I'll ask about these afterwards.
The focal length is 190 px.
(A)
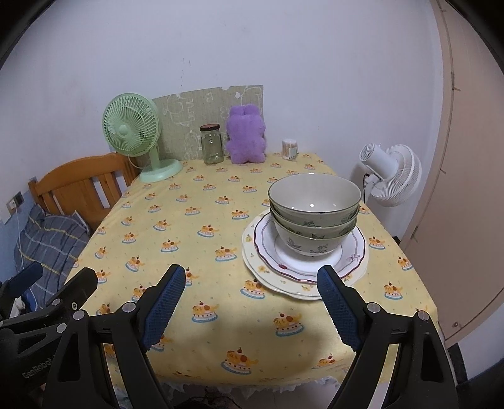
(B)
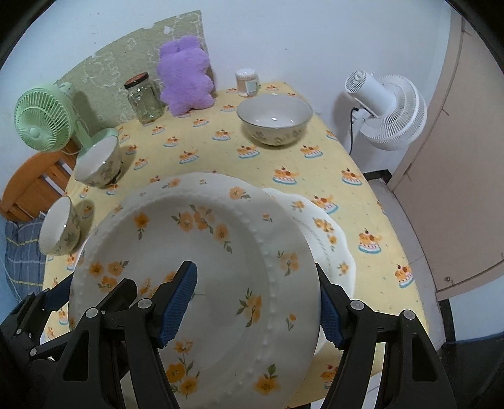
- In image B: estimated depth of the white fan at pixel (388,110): 0.417 m
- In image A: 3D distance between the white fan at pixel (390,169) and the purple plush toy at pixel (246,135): 0.579 m
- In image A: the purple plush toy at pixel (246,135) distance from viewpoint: 0.615 m
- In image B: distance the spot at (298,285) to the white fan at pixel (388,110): 0.624 m
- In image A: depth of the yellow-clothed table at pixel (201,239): 0.371 m
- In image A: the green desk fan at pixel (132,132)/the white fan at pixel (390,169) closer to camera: the green desk fan
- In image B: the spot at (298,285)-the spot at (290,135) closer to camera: the spot at (298,285)
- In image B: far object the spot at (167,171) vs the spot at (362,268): the spot at (167,171)
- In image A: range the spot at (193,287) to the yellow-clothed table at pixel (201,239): 0.113 m
